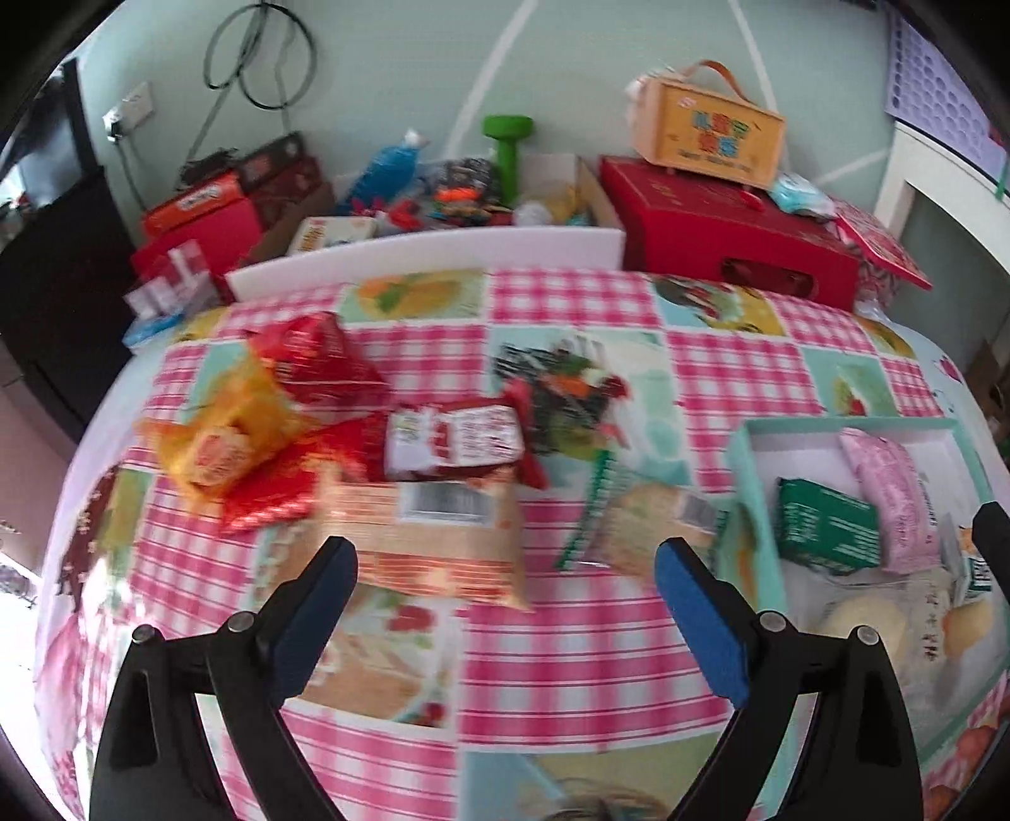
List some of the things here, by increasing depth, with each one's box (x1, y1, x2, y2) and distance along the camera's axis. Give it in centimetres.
1. teal plastic tray: [716, 417, 1010, 815]; 14.3 cm
2. orange snack package: [317, 468, 530, 610]; 15.2 cm
3. yellow snack package: [140, 355, 313, 501]; 17.5 cm
4. red snack package: [248, 312, 389, 409]; 18.8 cm
5. red snack package: [386, 395, 547, 489]; 19.2 cm
6. red snack package: [222, 412, 389, 534]; 19.3 cm
7. white cardboard box: [227, 154, 625, 301]; 30.5 cm
8. red box: [600, 157, 860, 311]; 32.8 cm
9. red box: [131, 198, 263, 303]; 37.8 cm
10. red box: [247, 156, 323, 230]; 39.2 cm

